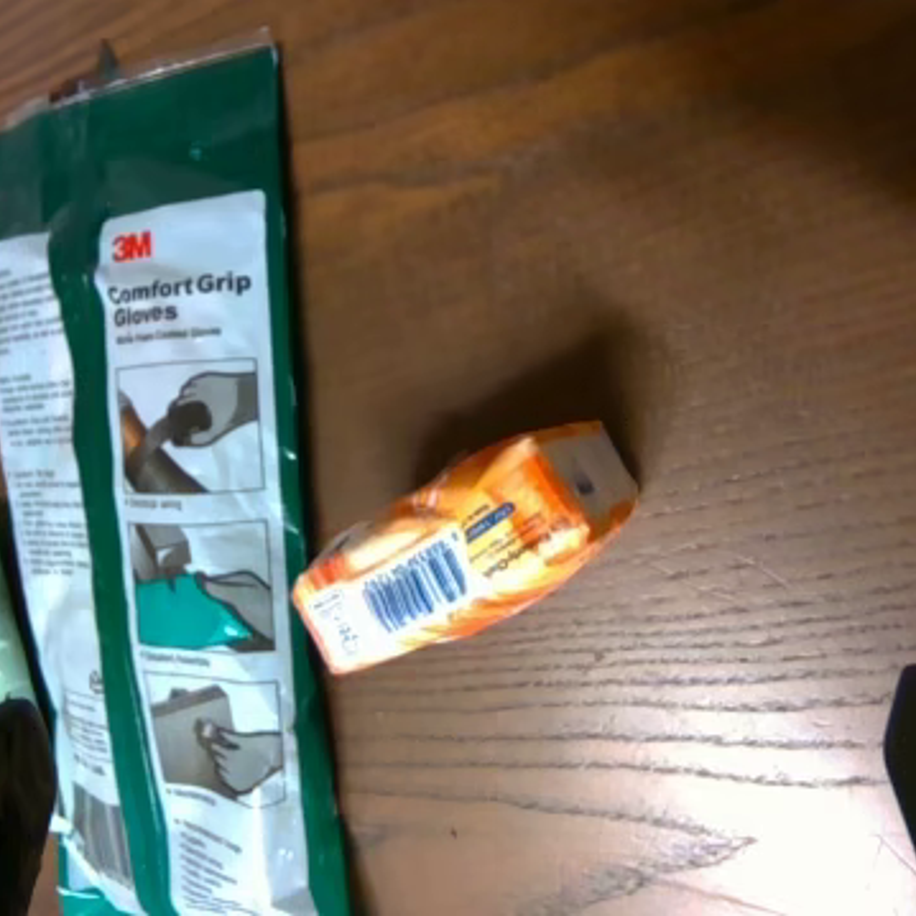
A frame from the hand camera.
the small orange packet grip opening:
33 mm.
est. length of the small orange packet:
82 mm.
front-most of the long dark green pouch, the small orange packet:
The small orange packet.
